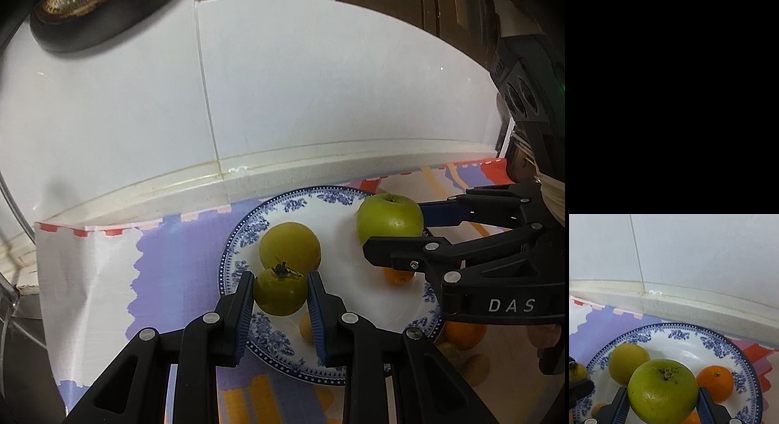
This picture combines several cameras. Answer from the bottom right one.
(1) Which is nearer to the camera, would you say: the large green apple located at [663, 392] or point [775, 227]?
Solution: For the large green apple located at [663, 392] versus point [775, 227], closer to the camera is the large green apple located at [663, 392].
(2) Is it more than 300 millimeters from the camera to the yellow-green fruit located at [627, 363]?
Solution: Nope
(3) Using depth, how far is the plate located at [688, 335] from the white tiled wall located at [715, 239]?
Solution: The actual distance between the plate located at [688, 335] and the white tiled wall located at [715, 239] is close to 132 millimeters.
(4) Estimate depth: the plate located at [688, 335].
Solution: The range from the camera to the plate located at [688, 335] is 234 millimeters.
